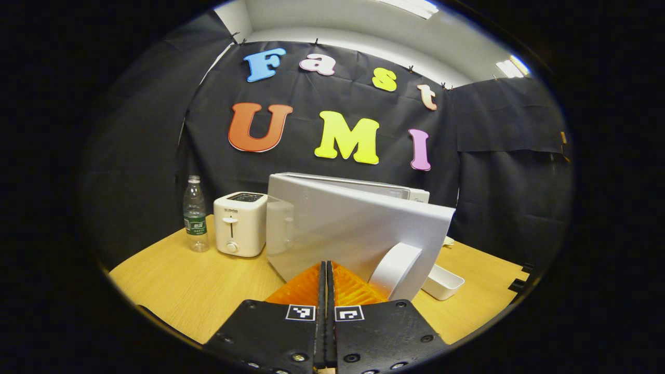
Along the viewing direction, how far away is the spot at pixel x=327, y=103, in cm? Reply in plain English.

The distance between the lens and the spot at pixel x=327, y=103 is 74.7cm.

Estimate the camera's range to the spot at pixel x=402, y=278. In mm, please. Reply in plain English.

The spot at pixel x=402, y=278 is at a depth of 92mm.

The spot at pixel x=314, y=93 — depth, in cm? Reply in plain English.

The depth of the spot at pixel x=314, y=93 is 72.6cm.

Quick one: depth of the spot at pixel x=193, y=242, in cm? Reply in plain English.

Along the camera's viewing axis, the spot at pixel x=193, y=242 is 27.9cm out.

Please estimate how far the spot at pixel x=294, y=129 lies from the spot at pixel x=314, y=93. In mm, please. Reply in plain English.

distance from the spot at pixel x=294, y=129 to the spot at pixel x=314, y=93 is roughly 263mm

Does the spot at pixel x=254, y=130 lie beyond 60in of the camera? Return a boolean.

false

